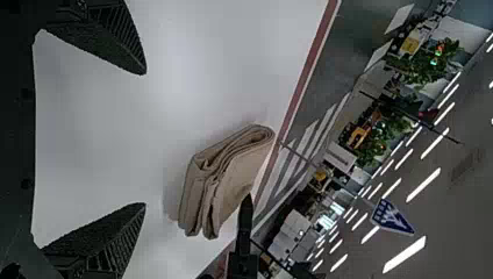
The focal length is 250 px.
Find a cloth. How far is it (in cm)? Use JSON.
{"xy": [224, 165], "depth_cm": 40.4}
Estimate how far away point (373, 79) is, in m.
7.458
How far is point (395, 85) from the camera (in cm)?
797.8
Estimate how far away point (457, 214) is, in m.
3.745
